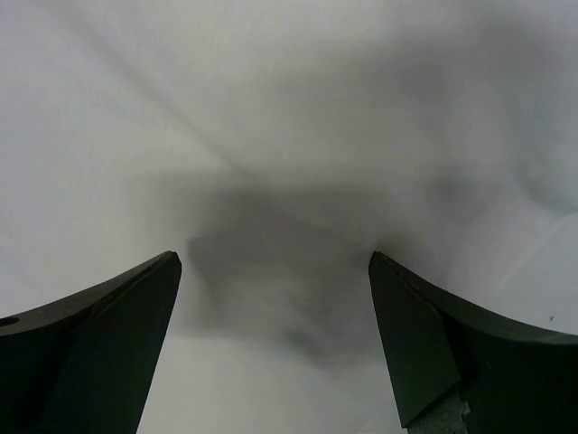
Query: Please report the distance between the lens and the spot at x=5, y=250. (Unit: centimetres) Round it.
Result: 17 cm
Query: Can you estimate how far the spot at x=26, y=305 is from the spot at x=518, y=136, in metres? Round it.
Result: 0.24 m
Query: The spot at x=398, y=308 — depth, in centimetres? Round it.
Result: 11 cm
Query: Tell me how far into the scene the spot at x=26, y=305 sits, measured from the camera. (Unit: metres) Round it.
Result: 0.19 m
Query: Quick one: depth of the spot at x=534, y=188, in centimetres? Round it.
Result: 13 cm
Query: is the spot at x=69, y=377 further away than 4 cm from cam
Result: Yes
